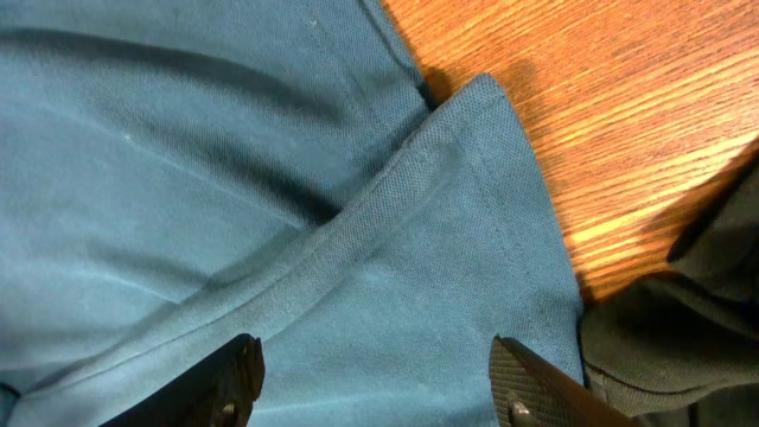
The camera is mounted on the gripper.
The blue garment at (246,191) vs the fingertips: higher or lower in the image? higher
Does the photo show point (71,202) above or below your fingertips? above
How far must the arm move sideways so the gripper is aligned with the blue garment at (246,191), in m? left by 0.064m
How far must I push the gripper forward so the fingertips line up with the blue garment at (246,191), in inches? roughly 4.1in
